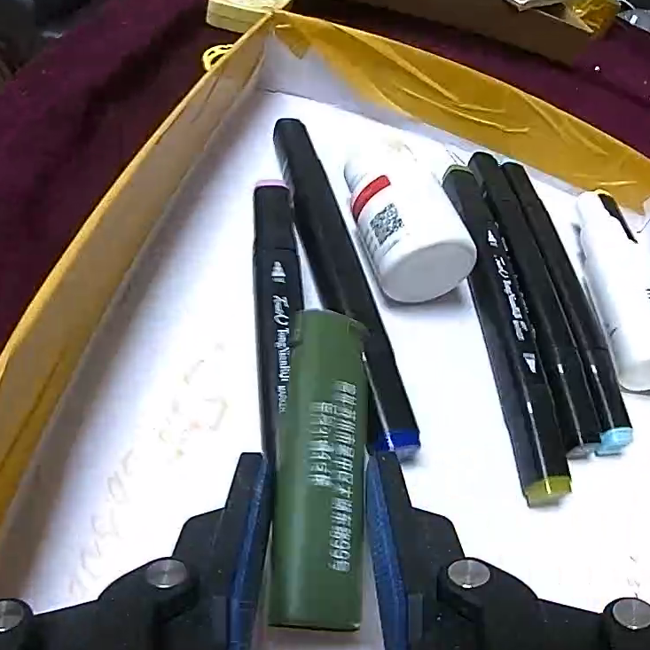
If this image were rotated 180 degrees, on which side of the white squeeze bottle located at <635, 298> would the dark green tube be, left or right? Right
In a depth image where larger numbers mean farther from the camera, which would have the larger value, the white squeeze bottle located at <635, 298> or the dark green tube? The white squeeze bottle
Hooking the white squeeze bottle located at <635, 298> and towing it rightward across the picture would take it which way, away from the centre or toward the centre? Away from the centre
